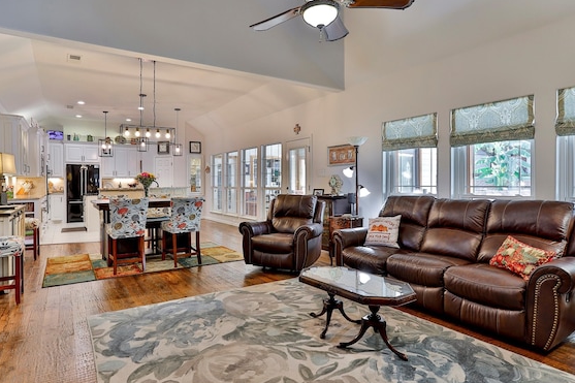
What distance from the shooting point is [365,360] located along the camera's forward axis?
241 centimetres

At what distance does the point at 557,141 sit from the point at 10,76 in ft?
24.6

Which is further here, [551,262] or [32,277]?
[32,277]

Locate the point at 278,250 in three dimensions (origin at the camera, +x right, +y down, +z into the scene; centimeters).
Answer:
(-12, 76, 456)

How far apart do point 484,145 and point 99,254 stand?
19.2 feet

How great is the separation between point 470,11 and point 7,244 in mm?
5427

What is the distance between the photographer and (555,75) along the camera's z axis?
359 centimetres

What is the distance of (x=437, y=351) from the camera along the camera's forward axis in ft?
8.41

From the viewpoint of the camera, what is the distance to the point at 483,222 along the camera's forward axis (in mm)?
3602

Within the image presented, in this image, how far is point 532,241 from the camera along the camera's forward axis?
3.16 m

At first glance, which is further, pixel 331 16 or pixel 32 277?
pixel 32 277

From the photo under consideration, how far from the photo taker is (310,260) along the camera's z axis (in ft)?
15.4

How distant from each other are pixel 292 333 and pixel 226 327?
55 centimetres

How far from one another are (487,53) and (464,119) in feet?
2.56

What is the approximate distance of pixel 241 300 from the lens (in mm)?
3560

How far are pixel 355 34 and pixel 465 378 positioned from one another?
4614 millimetres

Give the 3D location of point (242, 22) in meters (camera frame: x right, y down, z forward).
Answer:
(-0.64, -2.36, 4.84)

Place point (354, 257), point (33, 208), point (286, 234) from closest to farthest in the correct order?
point (354, 257) < point (286, 234) < point (33, 208)

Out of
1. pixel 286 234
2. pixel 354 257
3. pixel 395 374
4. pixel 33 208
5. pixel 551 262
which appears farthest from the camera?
pixel 33 208

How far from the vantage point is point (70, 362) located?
237 cm

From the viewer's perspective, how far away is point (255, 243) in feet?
15.4

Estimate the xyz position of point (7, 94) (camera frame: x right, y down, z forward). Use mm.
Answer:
(-5025, -1744, 6142)
